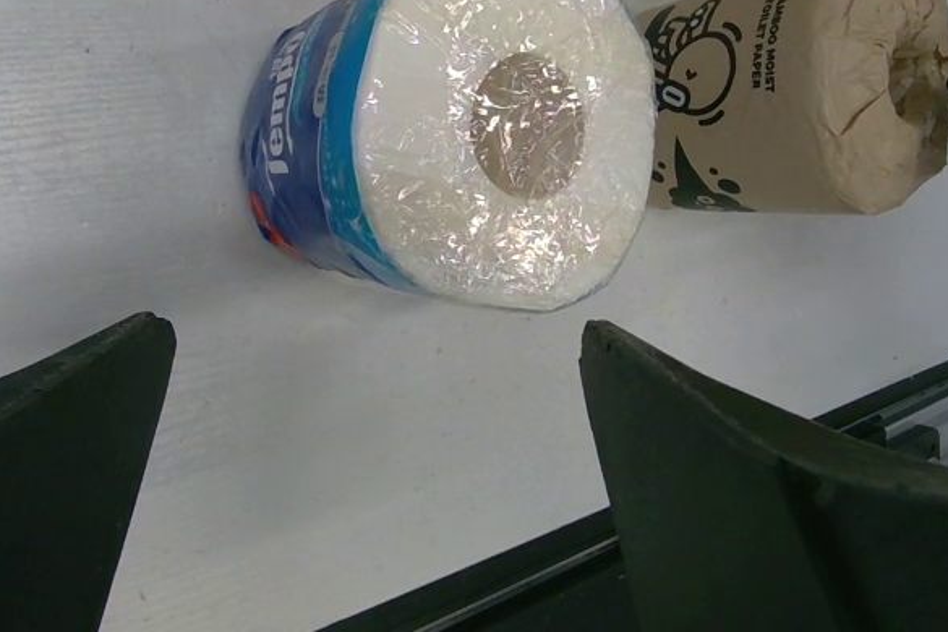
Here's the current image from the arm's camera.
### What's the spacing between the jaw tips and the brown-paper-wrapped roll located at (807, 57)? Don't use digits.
Twenty centimetres

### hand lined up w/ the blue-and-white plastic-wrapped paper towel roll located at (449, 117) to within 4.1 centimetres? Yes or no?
Yes

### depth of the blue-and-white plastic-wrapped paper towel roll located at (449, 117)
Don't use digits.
Eighteen centimetres

